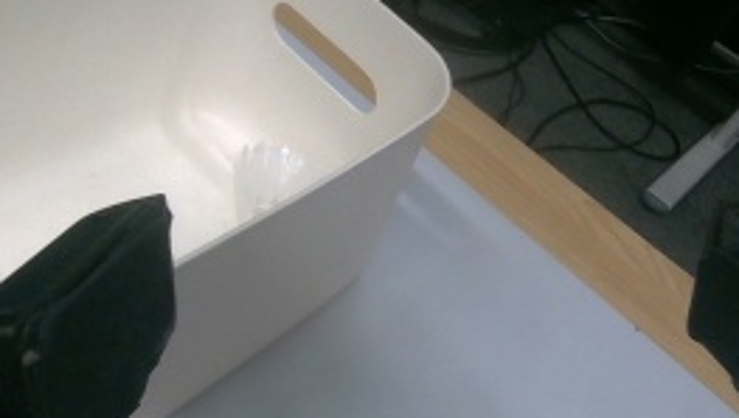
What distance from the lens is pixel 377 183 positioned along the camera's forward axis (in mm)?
246

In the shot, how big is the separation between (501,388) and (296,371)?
0.372 ft

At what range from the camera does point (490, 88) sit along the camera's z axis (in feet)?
5.11

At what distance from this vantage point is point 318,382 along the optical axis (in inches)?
12.44

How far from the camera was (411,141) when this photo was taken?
242mm

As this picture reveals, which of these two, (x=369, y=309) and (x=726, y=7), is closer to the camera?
(x=369, y=309)

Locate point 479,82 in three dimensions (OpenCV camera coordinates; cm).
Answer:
(28.1, -32.5, 156.2)

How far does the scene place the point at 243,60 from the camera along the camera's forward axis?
359 millimetres

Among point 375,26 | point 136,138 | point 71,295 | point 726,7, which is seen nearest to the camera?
point 71,295

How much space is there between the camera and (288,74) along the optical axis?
344mm

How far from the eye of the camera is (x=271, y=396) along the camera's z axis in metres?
0.31

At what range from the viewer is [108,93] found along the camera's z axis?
1.152ft

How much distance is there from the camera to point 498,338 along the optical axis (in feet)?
1.17

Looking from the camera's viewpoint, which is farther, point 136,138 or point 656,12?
point 656,12

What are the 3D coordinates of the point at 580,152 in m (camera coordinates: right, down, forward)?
(0.509, -0.136, 1.470)

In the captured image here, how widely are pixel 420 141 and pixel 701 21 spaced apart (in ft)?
4.90

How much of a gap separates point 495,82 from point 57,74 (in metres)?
1.38

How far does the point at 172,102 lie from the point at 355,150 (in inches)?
5.25

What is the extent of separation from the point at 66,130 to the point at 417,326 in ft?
0.75

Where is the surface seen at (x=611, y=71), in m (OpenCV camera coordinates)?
(0.681, -0.389, 1.708)

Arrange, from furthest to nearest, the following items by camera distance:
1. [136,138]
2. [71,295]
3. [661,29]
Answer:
[661,29] > [136,138] > [71,295]

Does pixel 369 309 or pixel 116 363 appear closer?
pixel 116 363

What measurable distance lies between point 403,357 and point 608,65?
1.61m
